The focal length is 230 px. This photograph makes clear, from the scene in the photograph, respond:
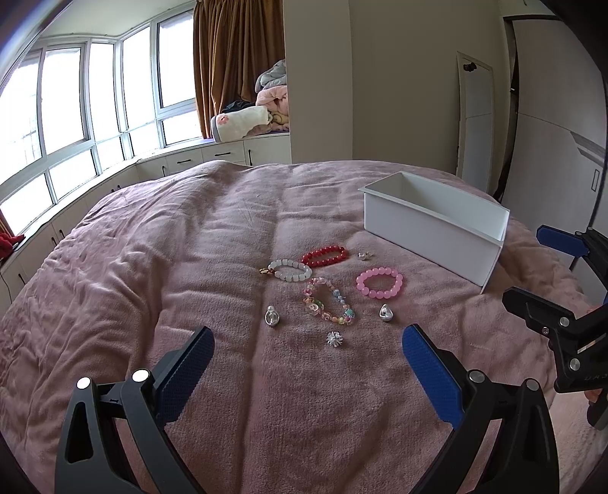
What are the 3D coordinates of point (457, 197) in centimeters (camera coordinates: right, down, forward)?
(32.8, -14.1, 41.6)

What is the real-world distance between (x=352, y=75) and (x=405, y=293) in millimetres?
1351

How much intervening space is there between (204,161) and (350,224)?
159.4 cm

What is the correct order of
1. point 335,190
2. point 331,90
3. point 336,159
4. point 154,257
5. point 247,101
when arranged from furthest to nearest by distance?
point 247,101 > point 336,159 > point 331,90 > point 335,190 > point 154,257

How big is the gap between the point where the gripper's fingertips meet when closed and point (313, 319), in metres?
0.179

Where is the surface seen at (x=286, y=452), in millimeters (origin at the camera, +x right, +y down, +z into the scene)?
(-19, 182, 169)

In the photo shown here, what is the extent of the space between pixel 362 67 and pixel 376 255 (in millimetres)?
1310

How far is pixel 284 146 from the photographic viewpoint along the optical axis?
1.539m

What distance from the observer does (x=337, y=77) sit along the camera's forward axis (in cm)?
100.5

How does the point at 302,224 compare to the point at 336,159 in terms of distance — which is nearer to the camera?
the point at 302,224

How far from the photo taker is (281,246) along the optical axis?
43.0 cm

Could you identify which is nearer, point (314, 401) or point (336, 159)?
point (314, 401)

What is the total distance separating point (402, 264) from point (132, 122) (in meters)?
3.035

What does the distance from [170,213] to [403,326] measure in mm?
533

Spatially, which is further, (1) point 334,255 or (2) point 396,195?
(2) point 396,195

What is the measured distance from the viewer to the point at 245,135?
4.877ft

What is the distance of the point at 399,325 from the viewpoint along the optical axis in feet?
0.957

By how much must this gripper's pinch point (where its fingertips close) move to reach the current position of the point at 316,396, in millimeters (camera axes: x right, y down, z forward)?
(11, 107, 87)

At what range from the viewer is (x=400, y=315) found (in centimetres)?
30.5

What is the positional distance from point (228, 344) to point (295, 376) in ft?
0.299

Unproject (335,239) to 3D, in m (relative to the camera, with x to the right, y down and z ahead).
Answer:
(0.056, -0.044, 0.447)

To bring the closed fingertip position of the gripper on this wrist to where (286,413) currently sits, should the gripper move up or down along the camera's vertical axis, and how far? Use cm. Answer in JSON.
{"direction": "down", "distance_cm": 11.9}

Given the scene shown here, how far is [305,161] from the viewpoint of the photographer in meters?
1.333

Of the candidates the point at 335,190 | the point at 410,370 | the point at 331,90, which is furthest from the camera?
the point at 331,90

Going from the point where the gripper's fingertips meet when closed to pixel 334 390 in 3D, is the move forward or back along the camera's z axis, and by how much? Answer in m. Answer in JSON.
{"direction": "forward", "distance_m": 0.093}

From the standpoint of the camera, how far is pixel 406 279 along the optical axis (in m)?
0.357

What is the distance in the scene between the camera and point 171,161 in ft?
5.142
